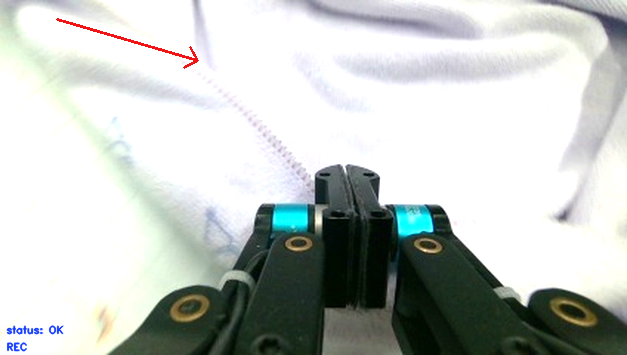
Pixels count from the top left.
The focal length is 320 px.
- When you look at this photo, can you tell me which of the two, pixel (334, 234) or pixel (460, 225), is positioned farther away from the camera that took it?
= pixel (460, 225)
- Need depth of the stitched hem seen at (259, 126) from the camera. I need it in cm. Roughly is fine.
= 12
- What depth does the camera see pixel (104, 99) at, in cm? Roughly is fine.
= 12
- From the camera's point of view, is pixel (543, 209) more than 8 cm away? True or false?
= true
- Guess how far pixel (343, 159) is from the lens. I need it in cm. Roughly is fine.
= 13
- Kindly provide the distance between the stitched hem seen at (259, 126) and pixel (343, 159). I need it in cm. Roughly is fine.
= 3
